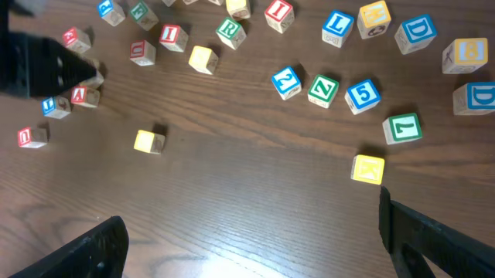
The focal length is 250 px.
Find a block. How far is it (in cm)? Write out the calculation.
Pixel: (465, 57)
Edges: (465, 38), (465, 72)
Span in the image = 72 - 38 = 34 px
True span ~ 3.9 cm
Depth = focal length * true span / span in the image = 250 * 3.9 / 34 = 28.7 cm
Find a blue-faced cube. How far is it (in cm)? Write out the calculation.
Pixel: (337, 26)
Edges: (325, 23), (349, 33)
Span in the image = sqrt((349 - 325)**2 + (33 - 23)**2) = 26 px
True span ~ 3.4 cm
Depth = focal length * true span / span in the image = 250 * 3.4 / 26 = 32.7 cm
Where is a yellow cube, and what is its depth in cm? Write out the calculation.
Pixel: (368, 165)
Edges: (353, 166), (382, 172)
Span in the image = sqrt((382 - 353)**2 + (172 - 166)**2) = 30 px
True span ~ 3.3 cm
Depth = focal length * true span / span in the image = 250 * 3.3 / 30 = 27.5 cm
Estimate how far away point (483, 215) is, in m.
0.282
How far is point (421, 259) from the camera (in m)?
0.081
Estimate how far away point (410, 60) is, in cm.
32.4
